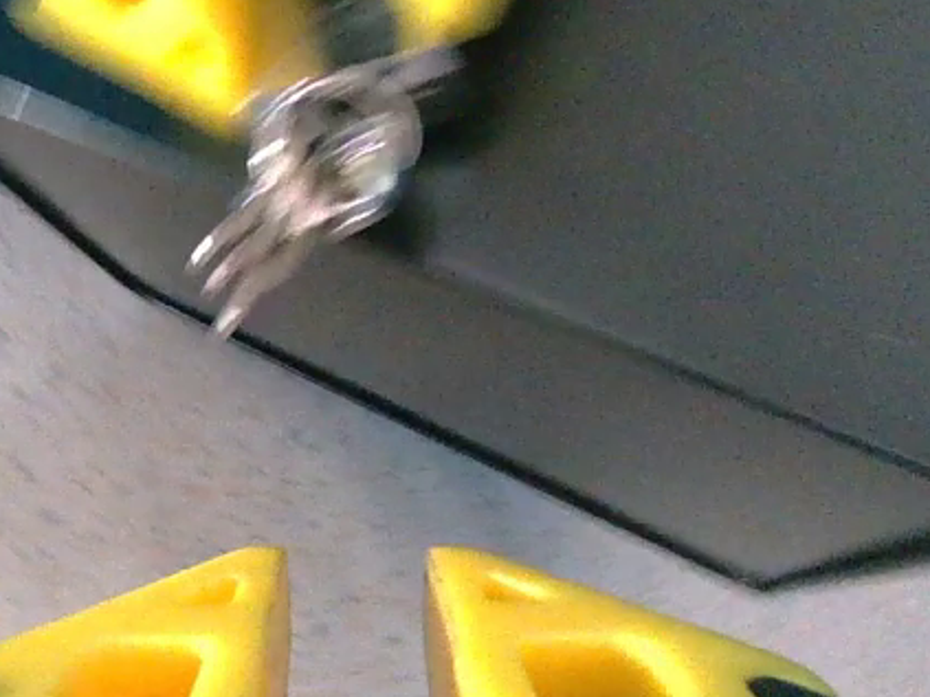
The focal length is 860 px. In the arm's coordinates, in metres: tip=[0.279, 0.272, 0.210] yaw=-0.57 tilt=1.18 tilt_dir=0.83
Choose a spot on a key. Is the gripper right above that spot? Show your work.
Key: pixel (308, 174)
Going straight down, the gripper lands: below the picture
Error right in the picture ≈ -0.008 m
Error up in the picture ≈ 0.058 m
Picture right, in the arm's axes = (cos(yaw), sin(yaw)) = (cos(-0.57), sin(-0.57)) = (0.842, -0.540)
Picture up, in the arm's axes = (-sin(yaw), cos(yaw)) = (0.540, 0.842)
Move = error right × picture right + error up × picture up = -0.008 × (0.842, -0.540) + 0.058 × (0.540, 0.842) = (0.025, 0.053) m
Target = tip + move = (0.279, 0.272) + (0.025, 0.053) = (0.304, 0.325) m
Distance to move = √(0.025² + 0.053²) = 0.059 m
Lined up (within 0.02 m)? 0.059 ≥ 0.02, so no
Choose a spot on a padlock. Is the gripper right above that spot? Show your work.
Padlock: pixel (346, 18)
Going straight down, the gripper lands: below the picture
Error right in the picture ≈ -0.009 m
Error up in the picture ≈ 0.073 m
Picture right, in the arm's axes = (cos(yaw), sin(yaw)) = (cos(-0.57), sin(-0.57)) = (0.842, -0.540)
Picture up, in the arm's axes = (-sin(yaw), cos(yaw)) = (0.540, 0.842)
Move = error right × picture right + error up × picture up = -0.009 × (0.842, -0.540) + 0.073 × (0.540, 0.842) = (0.032, 0.066) m
Target = tip + move = (0.279, 0.272) + (0.032, 0.066) = (0.311, 0.338) m
Distance to move = √(0.032² + 0.066²) = 0.073 m
Lined up (within 0.02 m)? 0.073 ≥ 0.02, so no
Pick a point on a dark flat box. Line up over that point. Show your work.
Dark flat box: pixel (715, 240)
Going straight down, the gripper lands: below the picture
Error right in the picture ≈ 0.049 m
Error up in the picture ≈ 0.051 m
Picture right, in the arm's axes = (cos(yaw), sin(yaw)) = (cos(-0.57), sin(-0.57)) = (0.842, -0.540)
Picture up, in the arm's axes = (-sin(yaw), cos(yaw)) = (0.540, 0.842)
Move = error right × picture right + error up × picture up = 0.049 × (0.842, -0.540) + 0.051 × (0.540, 0.842) = (0.069, 0.016) m
Target = tip + move = (0.279, 0.272) + (0.069, 0.016) = (0.348, 0.288) m
Distance to move = √(0.069² + 0.016²) = 0.071 m
Lined up before the move (within 0.02 m)? 0.071 ≥ 0.02, so no
